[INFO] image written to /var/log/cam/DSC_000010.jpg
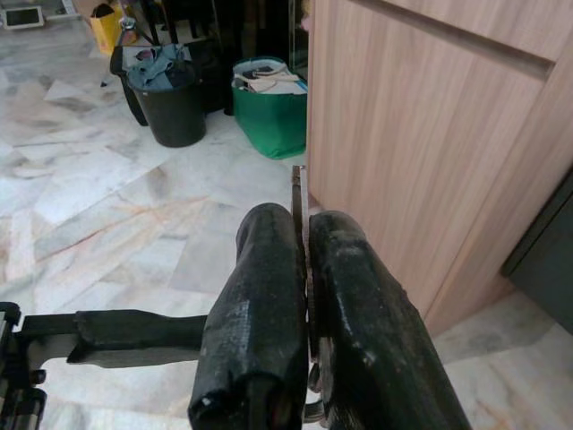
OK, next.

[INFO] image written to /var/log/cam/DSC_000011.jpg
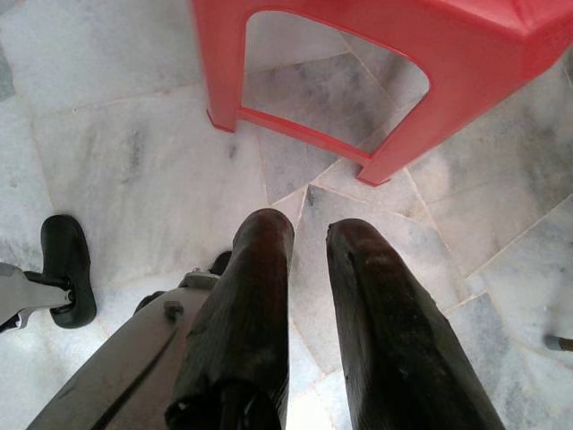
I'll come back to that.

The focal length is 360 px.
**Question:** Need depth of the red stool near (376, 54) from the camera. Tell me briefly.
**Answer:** Estimated at 0.649 m.

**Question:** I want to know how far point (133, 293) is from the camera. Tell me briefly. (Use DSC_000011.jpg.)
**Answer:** Roughly 0.644 m from the viewpoint.

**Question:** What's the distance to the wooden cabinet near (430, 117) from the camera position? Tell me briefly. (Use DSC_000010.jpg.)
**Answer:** I'd estimate 0.610 m.

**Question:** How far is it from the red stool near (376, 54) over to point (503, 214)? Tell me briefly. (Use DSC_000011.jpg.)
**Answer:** I'd say 0.378 m.

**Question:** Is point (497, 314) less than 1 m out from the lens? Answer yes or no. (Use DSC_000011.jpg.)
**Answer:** Yes

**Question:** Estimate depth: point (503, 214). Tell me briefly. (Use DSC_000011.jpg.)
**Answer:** Estimated at 0.672 m.

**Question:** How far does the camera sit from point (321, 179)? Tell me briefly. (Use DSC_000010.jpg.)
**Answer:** Roughly 1.091 m.

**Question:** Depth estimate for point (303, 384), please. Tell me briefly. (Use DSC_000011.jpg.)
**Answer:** Estimated at 0.661 m.

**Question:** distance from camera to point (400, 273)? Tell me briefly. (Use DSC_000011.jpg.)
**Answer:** About 0.069 m.

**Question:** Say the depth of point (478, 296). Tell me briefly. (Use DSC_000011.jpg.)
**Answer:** 0.673 m from the camera.

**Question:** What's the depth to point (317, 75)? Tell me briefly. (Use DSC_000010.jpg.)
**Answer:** I'd say 0.898 m.

